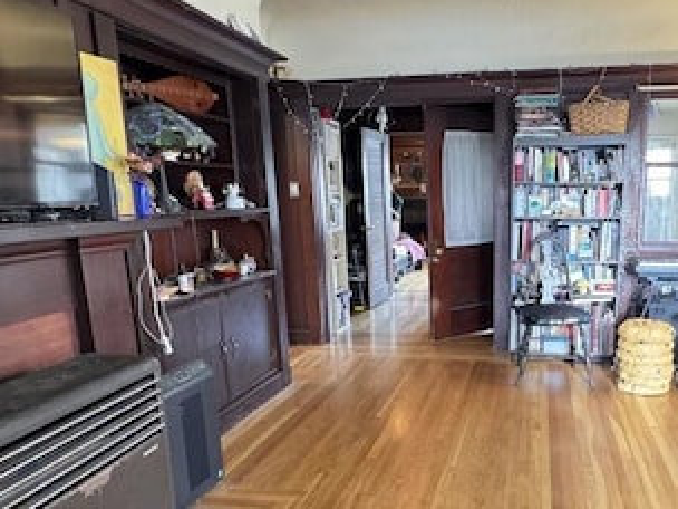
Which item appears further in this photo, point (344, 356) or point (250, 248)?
point (344, 356)

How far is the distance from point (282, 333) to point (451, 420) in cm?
143

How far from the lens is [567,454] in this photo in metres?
2.68

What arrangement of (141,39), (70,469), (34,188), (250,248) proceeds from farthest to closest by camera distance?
(250,248) → (141,39) → (34,188) → (70,469)

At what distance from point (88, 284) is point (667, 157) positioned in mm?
4149

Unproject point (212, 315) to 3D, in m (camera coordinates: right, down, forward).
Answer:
(-0.69, 0.38, 3.43)

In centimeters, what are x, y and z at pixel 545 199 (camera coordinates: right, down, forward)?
(168, -43, 429)

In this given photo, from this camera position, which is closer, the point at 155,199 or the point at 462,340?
the point at 155,199

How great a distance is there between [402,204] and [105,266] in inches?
294

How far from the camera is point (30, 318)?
89.0 inches

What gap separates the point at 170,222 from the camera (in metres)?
2.76

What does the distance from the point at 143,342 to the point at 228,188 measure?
1.18m

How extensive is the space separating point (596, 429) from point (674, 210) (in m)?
2.27

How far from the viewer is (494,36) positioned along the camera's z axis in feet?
14.8

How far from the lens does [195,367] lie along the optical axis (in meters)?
2.65

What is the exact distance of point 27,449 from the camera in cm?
164

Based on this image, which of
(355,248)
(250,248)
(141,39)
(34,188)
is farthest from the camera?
(355,248)

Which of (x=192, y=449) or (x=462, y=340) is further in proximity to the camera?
(x=462, y=340)

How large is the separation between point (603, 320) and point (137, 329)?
133 inches

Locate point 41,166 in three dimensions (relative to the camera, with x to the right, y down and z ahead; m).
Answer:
(-0.97, -0.28, 2.18)

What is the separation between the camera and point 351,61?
16.2 ft

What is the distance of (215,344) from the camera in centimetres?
344

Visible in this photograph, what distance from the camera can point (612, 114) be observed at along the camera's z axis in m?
3.95
